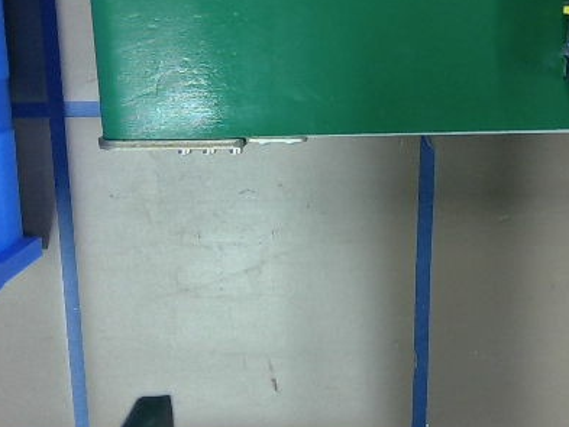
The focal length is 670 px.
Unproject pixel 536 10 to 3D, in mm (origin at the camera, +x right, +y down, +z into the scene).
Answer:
(132, -106, 335)

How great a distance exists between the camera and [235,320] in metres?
0.47

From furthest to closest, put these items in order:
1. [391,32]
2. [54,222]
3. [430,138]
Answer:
[54,222]
[430,138]
[391,32]

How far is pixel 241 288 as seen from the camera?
463 millimetres

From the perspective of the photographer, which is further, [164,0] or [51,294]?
[51,294]

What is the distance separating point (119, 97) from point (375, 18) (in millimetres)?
144

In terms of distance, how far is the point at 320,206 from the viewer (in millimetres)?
443

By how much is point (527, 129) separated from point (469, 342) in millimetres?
173

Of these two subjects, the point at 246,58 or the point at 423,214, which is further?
the point at 423,214

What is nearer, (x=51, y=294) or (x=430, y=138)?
(x=430, y=138)

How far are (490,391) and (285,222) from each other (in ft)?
0.61

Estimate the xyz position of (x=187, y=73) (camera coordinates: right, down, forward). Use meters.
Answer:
(-0.052, -0.075, 0.359)

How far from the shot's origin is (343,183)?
438mm

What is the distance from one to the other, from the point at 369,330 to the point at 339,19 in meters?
0.22

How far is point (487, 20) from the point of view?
13.35 inches

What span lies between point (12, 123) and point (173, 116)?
0.14 m

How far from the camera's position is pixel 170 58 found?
14.10 inches

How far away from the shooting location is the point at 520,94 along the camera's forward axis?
34.7cm

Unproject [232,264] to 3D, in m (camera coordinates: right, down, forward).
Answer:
(-0.035, 0.034, 0.459)

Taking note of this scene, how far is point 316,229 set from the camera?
448 millimetres

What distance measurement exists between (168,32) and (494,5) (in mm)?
172

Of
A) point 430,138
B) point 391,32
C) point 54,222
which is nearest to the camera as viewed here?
point 391,32

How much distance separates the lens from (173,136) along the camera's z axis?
0.37m
